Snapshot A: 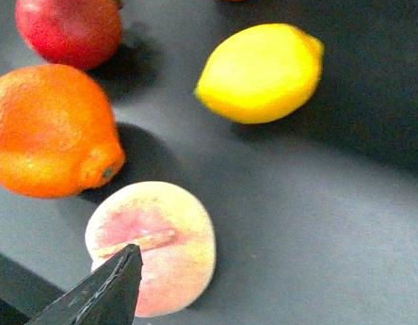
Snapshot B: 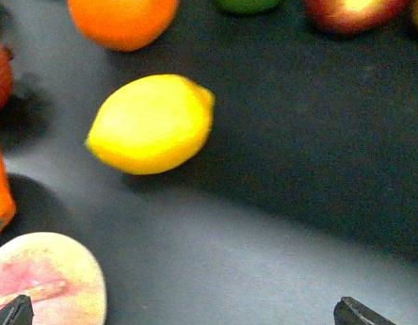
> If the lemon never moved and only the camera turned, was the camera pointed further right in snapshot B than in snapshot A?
yes
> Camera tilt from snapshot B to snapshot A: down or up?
down
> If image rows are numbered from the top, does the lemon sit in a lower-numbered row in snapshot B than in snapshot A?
no
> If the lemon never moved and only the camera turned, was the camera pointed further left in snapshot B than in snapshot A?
no
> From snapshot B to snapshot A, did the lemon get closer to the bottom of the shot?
no
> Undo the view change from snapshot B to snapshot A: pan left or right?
right
